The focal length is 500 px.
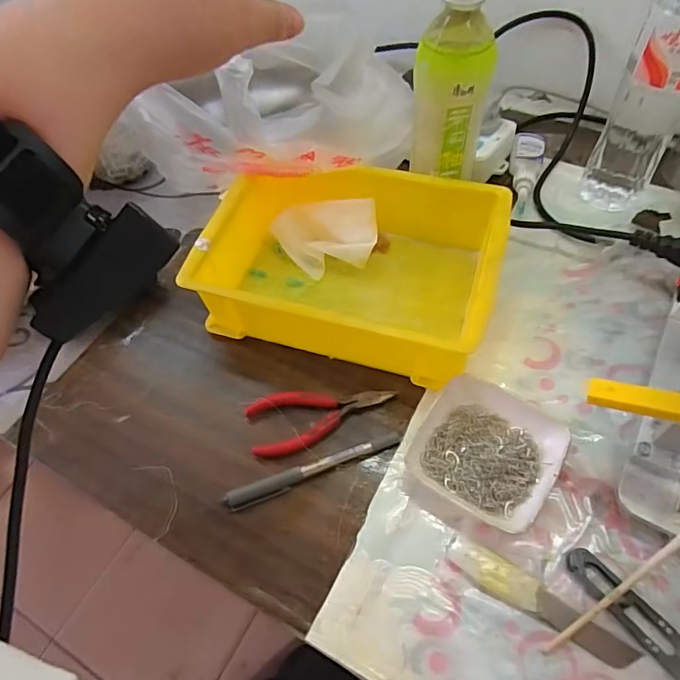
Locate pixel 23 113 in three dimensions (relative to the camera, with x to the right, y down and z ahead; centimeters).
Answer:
(-11.6, -8.3, 18.5)

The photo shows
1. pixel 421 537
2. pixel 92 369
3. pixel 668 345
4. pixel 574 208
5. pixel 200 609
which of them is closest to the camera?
pixel 421 537

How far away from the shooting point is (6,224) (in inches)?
7.36

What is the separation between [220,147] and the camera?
423mm

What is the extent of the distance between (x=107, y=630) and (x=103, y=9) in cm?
105.7

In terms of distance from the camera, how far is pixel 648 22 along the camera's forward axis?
394 millimetres

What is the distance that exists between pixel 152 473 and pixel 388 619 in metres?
0.201

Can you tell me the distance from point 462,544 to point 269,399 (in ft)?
0.586

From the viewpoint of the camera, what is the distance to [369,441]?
381mm

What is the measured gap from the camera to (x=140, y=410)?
42.4 cm

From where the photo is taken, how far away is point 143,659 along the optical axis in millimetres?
945

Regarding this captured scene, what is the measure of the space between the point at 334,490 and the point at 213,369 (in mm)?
154

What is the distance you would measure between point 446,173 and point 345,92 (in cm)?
11.2

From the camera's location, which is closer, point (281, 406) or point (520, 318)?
point (281, 406)

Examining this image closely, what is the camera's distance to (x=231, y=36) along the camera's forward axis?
22.7 centimetres

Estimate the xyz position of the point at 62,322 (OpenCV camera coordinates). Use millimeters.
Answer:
(-124, -8, 225)

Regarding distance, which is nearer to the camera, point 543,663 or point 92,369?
point 543,663

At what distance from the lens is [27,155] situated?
18.5cm

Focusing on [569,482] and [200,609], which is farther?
[200,609]

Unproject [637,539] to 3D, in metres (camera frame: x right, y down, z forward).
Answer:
(0.201, 0.135, 0.341)

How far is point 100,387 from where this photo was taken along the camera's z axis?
1.429 ft

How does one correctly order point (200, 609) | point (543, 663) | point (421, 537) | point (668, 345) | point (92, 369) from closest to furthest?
point (543, 663) → point (421, 537) → point (668, 345) → point (92, 369) → point (200, 609)

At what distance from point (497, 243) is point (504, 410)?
133 millimetres
